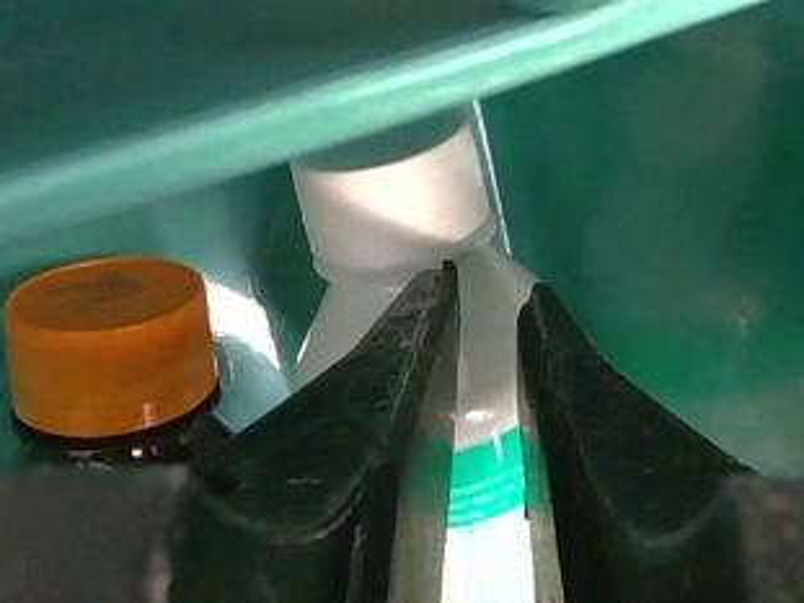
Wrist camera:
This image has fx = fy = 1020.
1. If the white bottle @ (386, 223) got shoved toward the orange cap @ (109, 335), would it move to the right from the camera's view?
A: yes B: no
B: no
2. After a quarter turn clockwise of the image, which of the orange cap @ (109, 335) or the white bottle @ (386, 223) lies closer to the right edge?
A: the orange cap B: the white bottle
B: the white bottle
3. Sweeping across the picture rightward, which of the white bottle @ (386, 223) or the orange cap @ (109, 335) gets touched first?
A: the orange cap B: the white bottle
A: the orange cap
